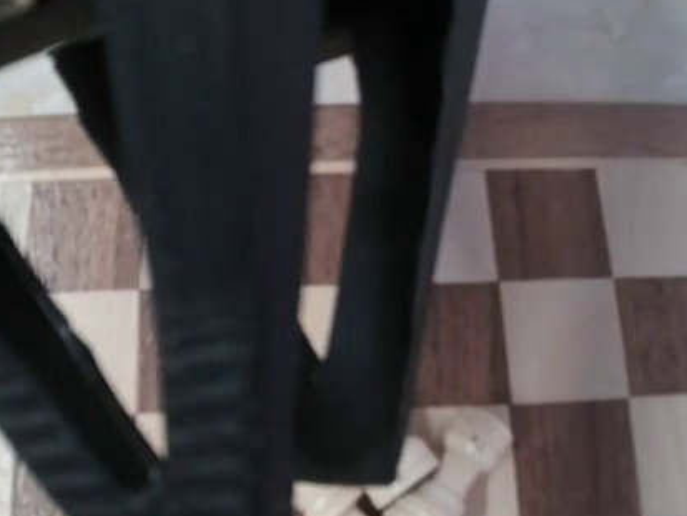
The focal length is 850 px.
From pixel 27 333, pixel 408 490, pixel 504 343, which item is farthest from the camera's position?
pixel 504 343

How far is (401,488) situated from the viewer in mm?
174

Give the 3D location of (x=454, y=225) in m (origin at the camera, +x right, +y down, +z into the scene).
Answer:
(0.028, -0.008, 0.213)

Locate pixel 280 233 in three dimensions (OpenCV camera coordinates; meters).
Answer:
(-0.005, -0.002, 0.064)

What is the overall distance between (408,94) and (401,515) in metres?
0.100

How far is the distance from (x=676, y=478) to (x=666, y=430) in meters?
0.012

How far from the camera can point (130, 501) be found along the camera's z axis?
77mm

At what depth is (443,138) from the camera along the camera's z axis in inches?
4.23

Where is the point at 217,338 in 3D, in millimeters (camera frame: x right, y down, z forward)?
(-10, 6, 66)

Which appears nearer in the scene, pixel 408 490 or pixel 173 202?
pixel 173 202

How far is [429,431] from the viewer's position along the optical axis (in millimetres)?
194

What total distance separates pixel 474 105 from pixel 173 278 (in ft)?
0.573

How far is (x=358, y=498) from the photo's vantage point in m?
0.178

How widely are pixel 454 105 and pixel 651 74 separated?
180 millimetres

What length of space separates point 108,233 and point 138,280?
0.015 metres

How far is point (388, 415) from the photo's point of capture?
0.113 metres

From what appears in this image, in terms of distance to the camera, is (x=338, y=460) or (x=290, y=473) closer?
(x=290, y=473)

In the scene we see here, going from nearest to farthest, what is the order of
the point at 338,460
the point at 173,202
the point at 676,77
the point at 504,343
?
the point at 173,202
the point at 338,460
the point at 504,343
the point at 676,77

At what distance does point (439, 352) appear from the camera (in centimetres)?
20.1

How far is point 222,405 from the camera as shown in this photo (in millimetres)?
69

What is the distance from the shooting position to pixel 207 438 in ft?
0.231

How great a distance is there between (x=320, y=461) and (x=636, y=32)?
208mm
